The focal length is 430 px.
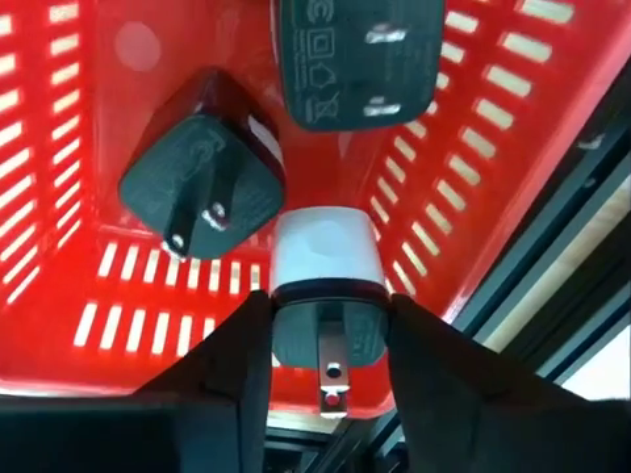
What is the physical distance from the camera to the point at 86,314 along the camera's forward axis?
11.9 cm

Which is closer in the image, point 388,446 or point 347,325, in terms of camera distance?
point 347,325

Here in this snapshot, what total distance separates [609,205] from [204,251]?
13.9 centimetres

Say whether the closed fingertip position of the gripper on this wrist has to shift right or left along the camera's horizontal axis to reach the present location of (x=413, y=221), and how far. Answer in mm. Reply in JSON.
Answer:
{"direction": "right", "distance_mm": 23}

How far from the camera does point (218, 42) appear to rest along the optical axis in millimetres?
113

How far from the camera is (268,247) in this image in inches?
6.11

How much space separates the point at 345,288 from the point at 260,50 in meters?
0.07

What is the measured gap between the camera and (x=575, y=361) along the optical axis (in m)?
0.19

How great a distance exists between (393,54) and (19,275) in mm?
101

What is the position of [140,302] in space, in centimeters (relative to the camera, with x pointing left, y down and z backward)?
(5.4, 2.1, -12.9)

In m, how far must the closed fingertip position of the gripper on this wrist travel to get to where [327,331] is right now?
0.02

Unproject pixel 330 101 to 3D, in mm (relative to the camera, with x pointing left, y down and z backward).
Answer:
(-3, -27, -87)

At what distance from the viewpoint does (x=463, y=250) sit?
102 millimetres

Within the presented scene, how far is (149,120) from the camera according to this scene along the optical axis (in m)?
0.12

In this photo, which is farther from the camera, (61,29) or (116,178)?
(116,178)

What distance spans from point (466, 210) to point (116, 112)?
3.87 inches

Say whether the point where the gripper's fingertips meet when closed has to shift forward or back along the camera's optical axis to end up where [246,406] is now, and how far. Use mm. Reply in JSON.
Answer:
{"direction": "back", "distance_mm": 40}

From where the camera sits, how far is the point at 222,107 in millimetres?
96

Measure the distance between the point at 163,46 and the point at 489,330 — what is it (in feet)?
0.52

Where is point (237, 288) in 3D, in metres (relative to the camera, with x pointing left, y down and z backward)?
(0.027, 0.018, -0.147)

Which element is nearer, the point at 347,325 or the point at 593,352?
the point at 347,325

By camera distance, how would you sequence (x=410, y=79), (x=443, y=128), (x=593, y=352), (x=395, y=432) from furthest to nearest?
(x=395, y=432) → (x=593, y=352) → (x=443, y=128) → (x=410, y=79)

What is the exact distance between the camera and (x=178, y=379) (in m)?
0.06

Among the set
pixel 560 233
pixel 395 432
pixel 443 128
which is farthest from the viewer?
pixel 395 432

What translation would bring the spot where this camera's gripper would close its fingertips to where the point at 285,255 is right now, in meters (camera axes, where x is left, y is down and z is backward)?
(0.011, -0.015, 0.005)

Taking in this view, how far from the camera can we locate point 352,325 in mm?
95
